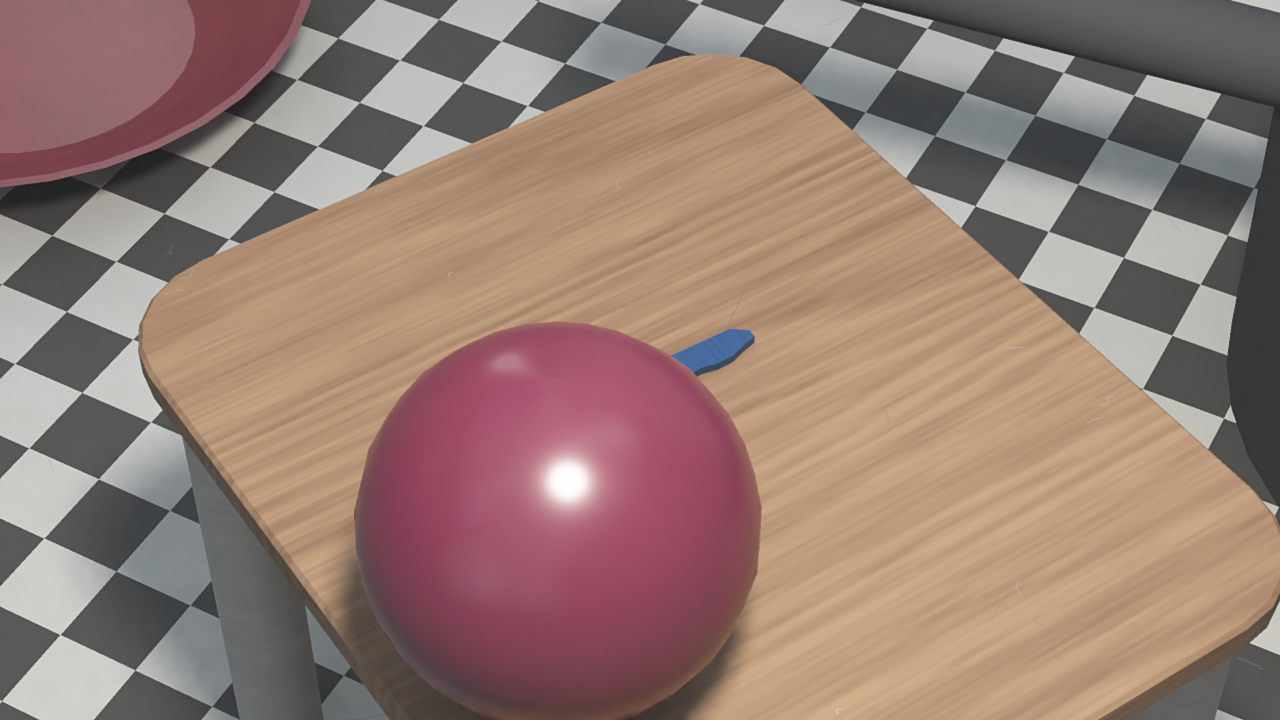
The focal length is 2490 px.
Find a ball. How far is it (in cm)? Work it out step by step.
Pixel: (557, 524)
Endpoints: (354, 520), (760, 520)
Span in the image = 760 - 354 = 406 px
Physical span ≈ 6.5 cm
Depth = focal length * physical span / span in the image = 2490 * 6.5 / 406 = 39.9 cm
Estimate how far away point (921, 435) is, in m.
0.467
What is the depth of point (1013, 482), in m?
0.459
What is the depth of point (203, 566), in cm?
62.4
